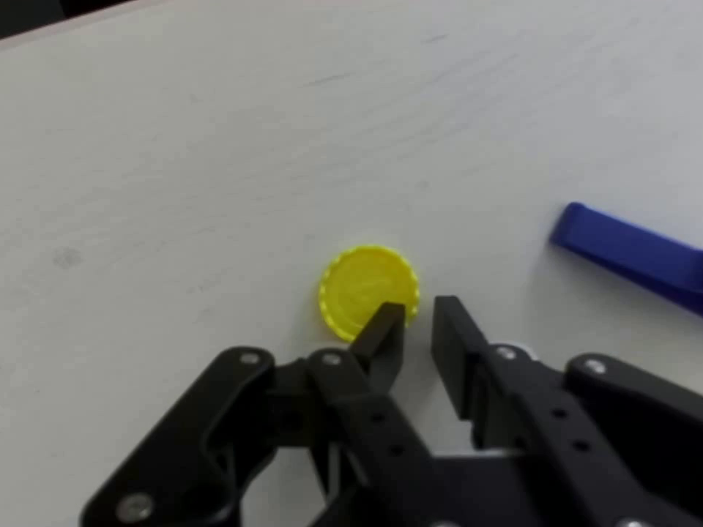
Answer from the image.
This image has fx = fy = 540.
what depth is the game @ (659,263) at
16.2 centimetres.
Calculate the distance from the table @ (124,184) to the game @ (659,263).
16.0 centimetres.
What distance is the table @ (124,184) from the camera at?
16.1 centimetres.
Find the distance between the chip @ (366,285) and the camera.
16.8 centimetres.
